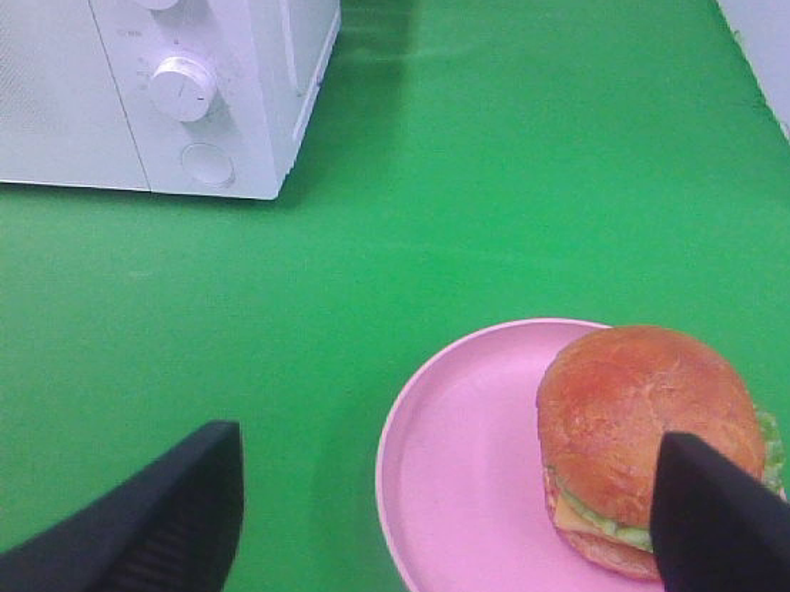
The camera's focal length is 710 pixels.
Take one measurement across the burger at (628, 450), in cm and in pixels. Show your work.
Real size ≈ 10.9 cm
Opposite edges: (548, 505), (739, 377)
Size in pixels = √((739 - 548)² + (505 - 377)²) = 230 px
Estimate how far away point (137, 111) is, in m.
0.478
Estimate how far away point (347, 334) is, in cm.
45.9
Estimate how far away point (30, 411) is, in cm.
40.7
